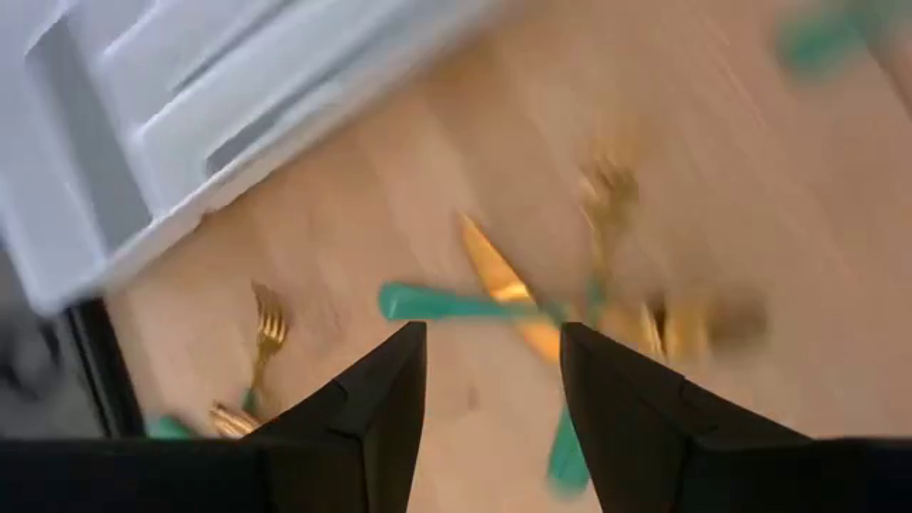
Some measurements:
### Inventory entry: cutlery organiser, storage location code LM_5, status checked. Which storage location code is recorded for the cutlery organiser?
LM_5

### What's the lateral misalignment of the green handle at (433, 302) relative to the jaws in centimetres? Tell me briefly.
For the green handle at (433, 302): 2.5 cm to the left.

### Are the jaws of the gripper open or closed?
The jaws of the gripper are open, with a gap between them.

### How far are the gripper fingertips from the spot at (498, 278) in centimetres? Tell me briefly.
13.9 cm in a straight line.

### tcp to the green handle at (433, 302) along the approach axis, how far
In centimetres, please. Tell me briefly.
About 14.1 cm along the axis.

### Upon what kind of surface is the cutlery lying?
The cutlery is lying on a light brown surface with a wood-like appearance.

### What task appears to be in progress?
Picking up or sorting cutlery

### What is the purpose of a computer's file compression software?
It reduces the size of files so that they occupy less storage space and can be transferred more quickly.

